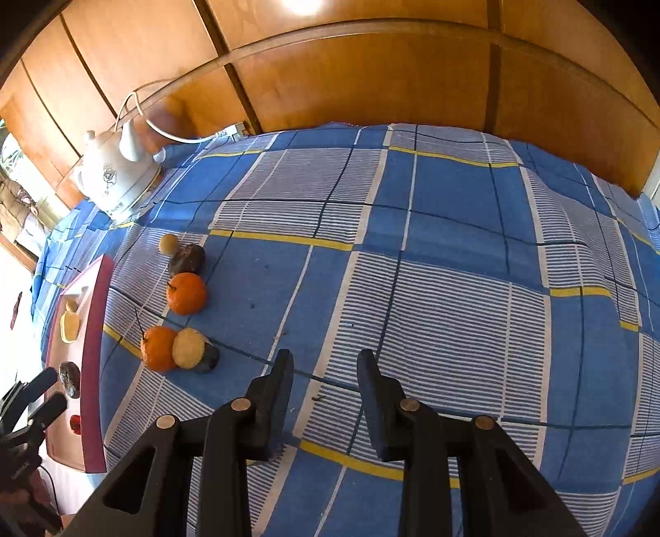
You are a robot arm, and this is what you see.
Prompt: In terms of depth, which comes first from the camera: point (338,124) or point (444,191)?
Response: Point (444,191)

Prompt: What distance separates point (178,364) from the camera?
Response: 16.6 centimeters

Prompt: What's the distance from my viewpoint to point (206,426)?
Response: 6.6 centimeters

